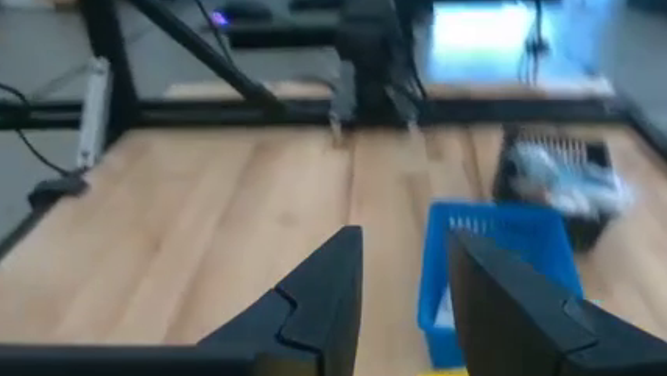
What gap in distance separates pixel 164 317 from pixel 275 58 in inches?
26.91

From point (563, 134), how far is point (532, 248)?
30.8cm

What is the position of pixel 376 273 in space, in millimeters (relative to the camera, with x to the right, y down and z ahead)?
(40, 77, 462)

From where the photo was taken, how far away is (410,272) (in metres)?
0.461

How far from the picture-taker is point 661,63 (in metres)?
3.210

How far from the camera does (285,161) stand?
0.645 metres

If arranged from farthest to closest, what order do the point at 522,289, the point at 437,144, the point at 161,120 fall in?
1. the point at 161,120
2. the point at 437,144
3. the point at 522,289

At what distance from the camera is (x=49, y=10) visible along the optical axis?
4203 mm

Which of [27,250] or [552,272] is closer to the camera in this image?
[552,272]

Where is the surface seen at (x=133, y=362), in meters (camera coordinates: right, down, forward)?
(-0.014, 0.012, 0.036)

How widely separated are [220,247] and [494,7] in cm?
80.5

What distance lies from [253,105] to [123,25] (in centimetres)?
19.8

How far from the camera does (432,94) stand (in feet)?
2.487

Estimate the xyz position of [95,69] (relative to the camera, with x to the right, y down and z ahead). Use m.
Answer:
(-0.314, -0.158, 0.685)

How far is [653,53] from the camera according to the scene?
11.012ft

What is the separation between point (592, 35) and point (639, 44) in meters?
0.355

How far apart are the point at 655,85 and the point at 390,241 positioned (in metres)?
3.128

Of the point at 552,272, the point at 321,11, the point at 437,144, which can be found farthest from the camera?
the point at 321,11

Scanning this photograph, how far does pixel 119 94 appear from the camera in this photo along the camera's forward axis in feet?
2.355

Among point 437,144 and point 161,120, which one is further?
point 161,120

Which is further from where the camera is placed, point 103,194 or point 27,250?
point 103,194

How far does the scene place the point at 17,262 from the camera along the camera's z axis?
504 millimetres

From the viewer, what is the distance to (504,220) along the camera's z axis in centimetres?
43.6
